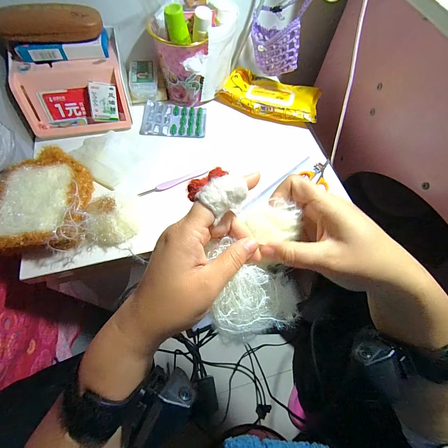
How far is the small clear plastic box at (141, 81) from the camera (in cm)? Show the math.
Edges: (143, 60), (143, 102)
Real size ≈ 8.1 cm
Size in pixels = 102 − 60 = 42 px
Focal length ≈ 240 px
Depth = focal length × real size / size in pixels = 240 × 8.1 / 42 = 46.3 cm
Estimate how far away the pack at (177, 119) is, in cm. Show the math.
Edges: (142, 118), (205, 124)
Real size ≈ 12.3 cm
Size in pixels = √((205 − 142)² + (124 − 118)²) = 63 px
Depth = focal length × real size / size in pixels = 240 × 12.3 / 63 = 46.9 cm
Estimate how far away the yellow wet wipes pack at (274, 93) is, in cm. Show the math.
Edges: (218, 91), (316, 116)
Real size ≈ 20.9 cm
Size in pixels = √((316 − 218)² + (116 − 91)²) = 101 px
Depth = focal length × real size / size in pixels = 240 × 20.9 / 101 = 49.7 cm
